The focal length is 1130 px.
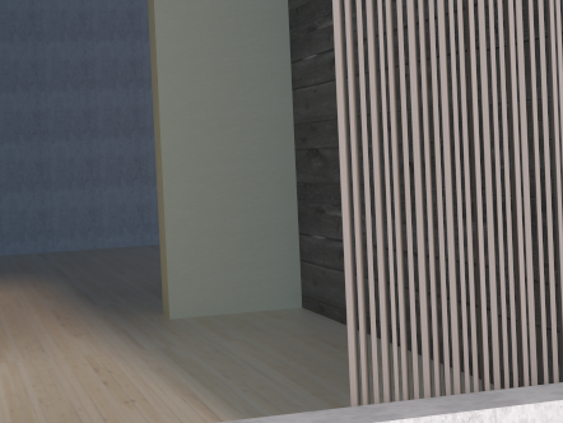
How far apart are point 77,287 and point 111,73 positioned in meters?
3.84

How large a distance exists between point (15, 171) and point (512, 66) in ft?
29.0

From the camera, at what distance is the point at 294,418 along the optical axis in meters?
2.87

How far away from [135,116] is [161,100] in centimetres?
531

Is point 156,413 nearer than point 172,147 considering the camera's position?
Yes

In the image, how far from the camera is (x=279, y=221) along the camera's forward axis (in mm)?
6609

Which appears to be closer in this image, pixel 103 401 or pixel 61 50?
pixel 103 401

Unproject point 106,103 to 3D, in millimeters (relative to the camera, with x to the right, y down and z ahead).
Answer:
(-1793, -1102, 11520)

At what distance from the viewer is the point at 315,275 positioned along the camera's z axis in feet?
21.0

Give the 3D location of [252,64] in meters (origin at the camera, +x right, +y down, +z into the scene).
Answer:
(-0.17, -0.85, 6.52)

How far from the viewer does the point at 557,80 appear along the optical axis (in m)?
3.19

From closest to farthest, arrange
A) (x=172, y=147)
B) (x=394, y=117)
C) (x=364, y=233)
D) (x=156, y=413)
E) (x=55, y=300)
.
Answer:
(x=394, y=117) → (x=156, y=413) → (x=364, y=233) → (x=172, y=147) → (x=55, y=300)

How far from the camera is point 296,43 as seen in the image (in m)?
6.47

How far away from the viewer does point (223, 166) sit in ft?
21.3

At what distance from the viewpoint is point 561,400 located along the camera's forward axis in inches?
116

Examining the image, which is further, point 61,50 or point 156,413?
point 61,50

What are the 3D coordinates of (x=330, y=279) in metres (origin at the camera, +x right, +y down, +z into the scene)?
(0.27, 0.37, 6.14)

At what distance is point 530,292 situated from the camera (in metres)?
3.13

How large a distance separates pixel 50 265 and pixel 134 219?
5.87 feet

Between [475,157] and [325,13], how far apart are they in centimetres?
303

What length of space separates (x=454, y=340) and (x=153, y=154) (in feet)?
29.0

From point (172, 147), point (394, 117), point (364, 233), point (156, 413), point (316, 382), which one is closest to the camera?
point (394, 117)

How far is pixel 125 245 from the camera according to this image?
11.6 m
